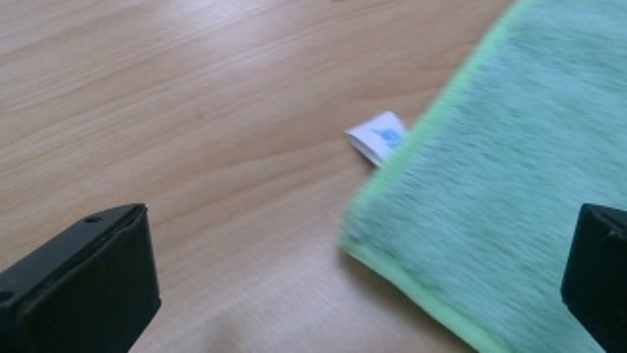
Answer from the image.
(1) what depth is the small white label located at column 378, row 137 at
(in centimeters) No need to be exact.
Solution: About 16 cm.
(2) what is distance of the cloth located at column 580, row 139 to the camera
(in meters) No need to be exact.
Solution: About 0.16 m.
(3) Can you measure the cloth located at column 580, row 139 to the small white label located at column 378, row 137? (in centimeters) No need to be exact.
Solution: About 8 cm.
